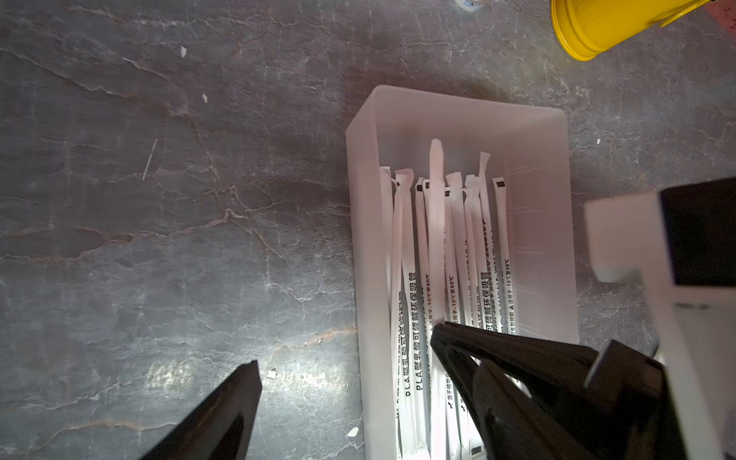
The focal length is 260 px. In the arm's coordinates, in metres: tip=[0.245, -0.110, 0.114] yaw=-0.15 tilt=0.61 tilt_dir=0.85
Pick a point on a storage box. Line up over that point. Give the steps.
Storage box: pixel (538, 147)
Going straight down, the gripper lands at: (315, 304)
Offset right in the image ≈ 0.192 m
Offset up in the image ≈ 0.122 m
Image right, in the arm's axes = (cos(yaw), sin(yaw)) = (cos(-0.15), sin(-0.15)) = (0.989, -0.149)
Image up, in the arm's axes = (-sin(yaw), cos(yaw)) = (0.149, 0.989)
Move = offset right × image right + offset up × image up = 0.192 × (0.989, -0.149) + 0.122 × (0.149, 0.989) = (0.208, 0.092) m
New position = tip + move = (0.245, -0.110) + (0.208, 0.092) = (0.453, -0.018) m
Length of the move = √(0.208² + 0.092²) = 0.227 m
Lined up before moving (within 0.02 m)? 0.227 ≥ 0.02, so no
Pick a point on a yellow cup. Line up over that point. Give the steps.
Yellow cup: pixel (591, 24)
Going straight down, the gripper lands at: (315, 304)
Offset right in the image ≈ 0.280 m
Offset up in the image ≈ 0.255 m
Image right, in the arm's axes = (cos(yaw), sin(yaw)) = (cos(-0.15), sin(-0.15)) = (0.989, -0.149)
Image up, in the arm's axes = (-sin(yaw), cos(yaw)) = (0.149, 0.989)
Move = offset right × image right + offset up × image up = 0.280 × (0.989, -0.149) + 0.255 × (0.149, 0.989) = (0.315, 0.210) m
New position = tip + move = (0.245, -0.110) + (0.315, 0.210) = (0.560, 0.100) m
Length of the move = √(0.315² + 0.210²) = 0.379 m
Lined up before moving (within 0.02 m)? 0.379 ≥ 0.02, so no
